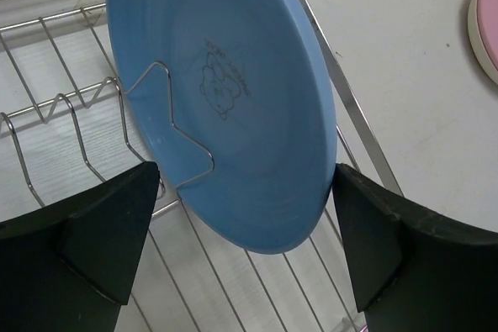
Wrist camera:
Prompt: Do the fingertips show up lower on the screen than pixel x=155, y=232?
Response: No.

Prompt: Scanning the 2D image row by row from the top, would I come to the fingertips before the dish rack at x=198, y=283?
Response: Yes.

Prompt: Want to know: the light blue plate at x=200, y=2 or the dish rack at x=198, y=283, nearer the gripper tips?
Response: The light blue plate is the closer one.

